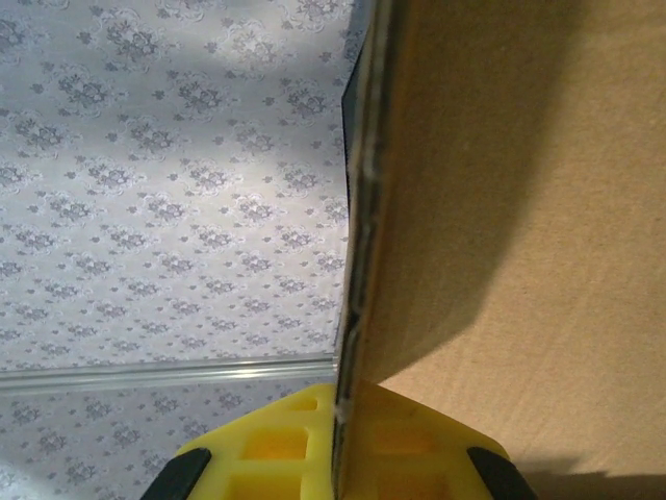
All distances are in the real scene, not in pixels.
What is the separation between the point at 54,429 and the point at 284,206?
0.645 m

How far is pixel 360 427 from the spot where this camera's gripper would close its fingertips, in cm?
2.2

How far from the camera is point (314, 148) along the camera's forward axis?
0.557 meters

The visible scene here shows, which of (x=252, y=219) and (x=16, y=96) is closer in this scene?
(x=16, y=96)

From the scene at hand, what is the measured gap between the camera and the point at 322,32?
17.93 inches

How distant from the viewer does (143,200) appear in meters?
0.581

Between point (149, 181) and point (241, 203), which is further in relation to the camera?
point (241, 203)

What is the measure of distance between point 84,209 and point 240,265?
0.806 feet

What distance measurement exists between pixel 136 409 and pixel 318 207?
1.902 feet

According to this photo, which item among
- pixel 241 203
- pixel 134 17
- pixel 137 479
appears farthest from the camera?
pixel 137 479

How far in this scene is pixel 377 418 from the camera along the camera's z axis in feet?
0.243

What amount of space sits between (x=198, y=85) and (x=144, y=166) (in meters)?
0.140

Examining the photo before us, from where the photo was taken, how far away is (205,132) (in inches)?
20.54

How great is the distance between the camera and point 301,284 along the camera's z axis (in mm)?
753

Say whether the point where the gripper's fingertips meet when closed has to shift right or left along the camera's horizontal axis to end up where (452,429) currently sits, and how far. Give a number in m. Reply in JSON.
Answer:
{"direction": "right", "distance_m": 0.019}

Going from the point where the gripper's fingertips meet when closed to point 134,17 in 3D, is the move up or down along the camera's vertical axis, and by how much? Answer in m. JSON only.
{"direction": "up", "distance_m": 0.280}

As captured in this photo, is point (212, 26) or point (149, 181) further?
point (149, 181)

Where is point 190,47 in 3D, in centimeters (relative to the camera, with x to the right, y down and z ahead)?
(-16.0, -22.6, 44.9)

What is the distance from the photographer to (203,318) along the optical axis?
2.582 ft

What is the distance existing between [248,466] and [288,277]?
67.8cm

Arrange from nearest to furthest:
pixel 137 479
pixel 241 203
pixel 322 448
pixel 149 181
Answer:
pixel 322 448 → pixel 149 181 → pixel 241 203 → pixel 137 479

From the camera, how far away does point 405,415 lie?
7.5cm

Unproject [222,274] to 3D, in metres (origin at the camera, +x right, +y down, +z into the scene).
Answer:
(-0.195, 0.042, 0.707)

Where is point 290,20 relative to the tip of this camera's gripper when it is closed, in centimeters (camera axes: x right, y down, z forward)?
(-4.9, -28.8, 34.9)

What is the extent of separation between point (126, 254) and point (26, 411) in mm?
447

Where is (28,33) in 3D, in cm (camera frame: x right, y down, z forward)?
(-31.9, -22.6, 42.0)

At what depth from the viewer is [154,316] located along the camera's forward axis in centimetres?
76.3
